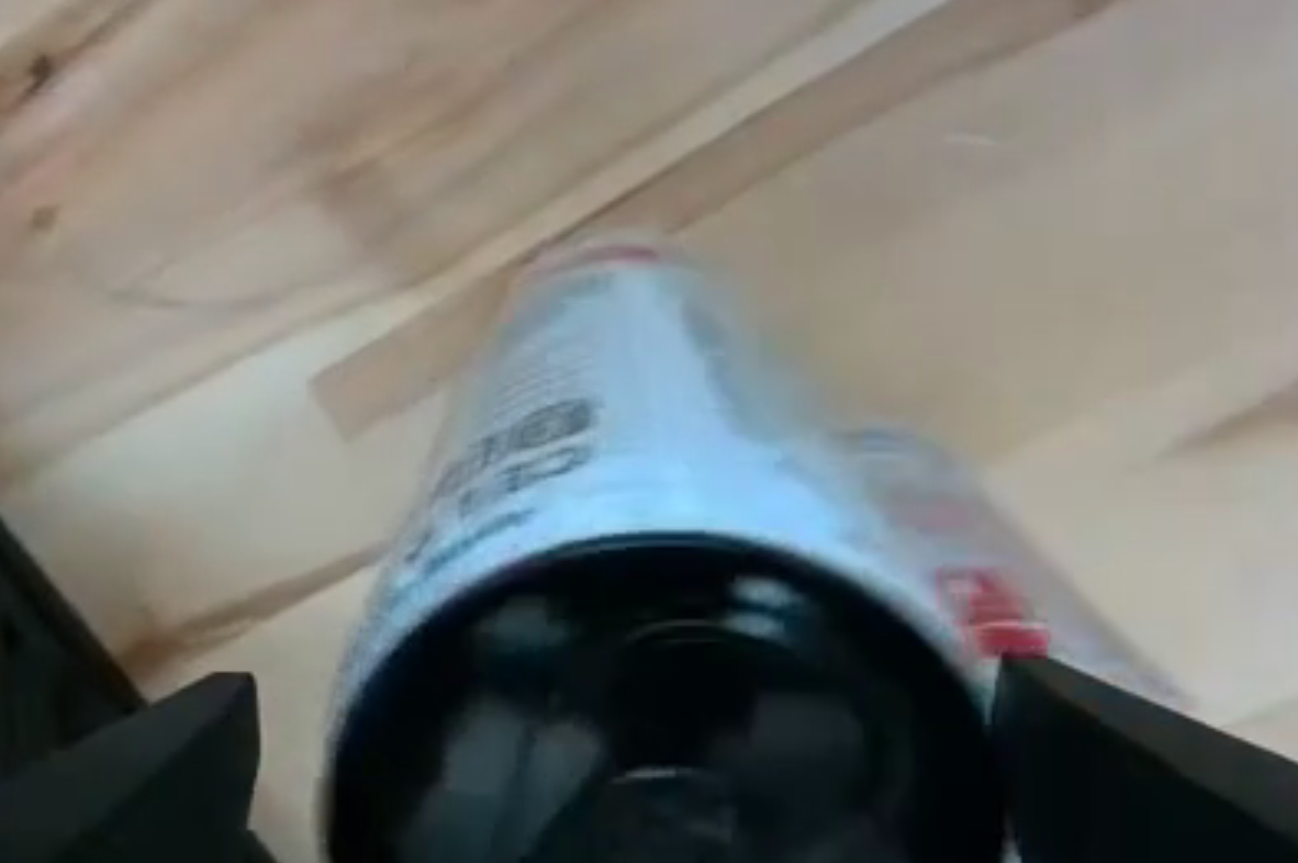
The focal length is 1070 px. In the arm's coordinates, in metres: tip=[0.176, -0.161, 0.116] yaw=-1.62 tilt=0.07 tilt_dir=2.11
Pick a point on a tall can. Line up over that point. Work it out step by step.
Tall can: pixel (667, 835)
Where the gripper would land: (599, 721)
Gap right in the picture ≈ 0.005 m
Gap up in the picture ≈ 0.004 m
Picture right, in the arm's axes = (cos(yaw), sin(yaw)) = (cos(-1.62), sin(-1.62)) = (-0.049, -0.999)
Picture up, in the arm's axes = (-sin(yaw), cos(yaw)) = (0.999, -0.049)
Move = gap right × picture right + gap up × picture up = 0.005 × (-0.049, -0.999) + 0.004 × (0.999, -0.049) = (0.004, -0.005) m
Target = tip + move = (0.176, -0.161) + (0.004, -0.005) = (0.180, -0.166) m
Length of the move = √(0.004² + (-0.005)²) = 0.006 m
Lined up to begin with (within 0.02 m)? 0.006 < 0.02, so yes
